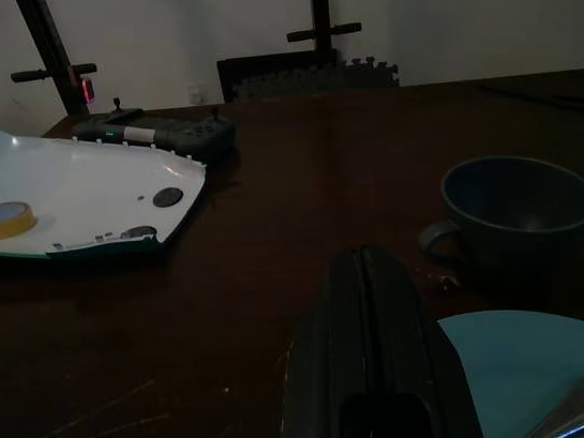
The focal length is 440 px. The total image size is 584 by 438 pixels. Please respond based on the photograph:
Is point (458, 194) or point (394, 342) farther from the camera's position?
point (458, 194)

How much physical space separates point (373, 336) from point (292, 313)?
226 millimetres

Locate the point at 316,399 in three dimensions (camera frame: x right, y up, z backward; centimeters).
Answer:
(0.4, -2.7, -6.7)

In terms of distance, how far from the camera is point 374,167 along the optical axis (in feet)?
1.475

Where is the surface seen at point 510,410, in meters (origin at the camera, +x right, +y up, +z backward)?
(0.110, -0.096, -0.221)

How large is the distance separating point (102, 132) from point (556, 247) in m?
0.474

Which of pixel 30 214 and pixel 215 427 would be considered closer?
pixel 215 427

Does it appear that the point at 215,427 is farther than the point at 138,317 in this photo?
No

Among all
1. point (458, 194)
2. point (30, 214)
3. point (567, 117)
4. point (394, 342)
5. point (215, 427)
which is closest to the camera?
point (394, 342)

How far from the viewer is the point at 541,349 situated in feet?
0.782

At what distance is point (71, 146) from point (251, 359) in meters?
0.346

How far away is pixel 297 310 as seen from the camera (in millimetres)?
301

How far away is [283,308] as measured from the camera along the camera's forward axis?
303 millimetres

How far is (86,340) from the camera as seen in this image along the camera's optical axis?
30.3 centimetres

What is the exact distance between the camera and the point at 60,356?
294 mm

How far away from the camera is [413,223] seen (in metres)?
0.364

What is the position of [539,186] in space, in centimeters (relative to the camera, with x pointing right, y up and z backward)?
(17.5, 2.3, -30.3)

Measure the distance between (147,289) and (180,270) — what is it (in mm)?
28

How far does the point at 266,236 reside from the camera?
14.76 inches

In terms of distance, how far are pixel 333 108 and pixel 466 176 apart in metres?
0.318

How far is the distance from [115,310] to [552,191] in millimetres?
318

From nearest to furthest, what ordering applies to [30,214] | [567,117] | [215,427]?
1. [215,427]
2. [30,214]
3. [567,117]

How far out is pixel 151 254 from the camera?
0.372 m
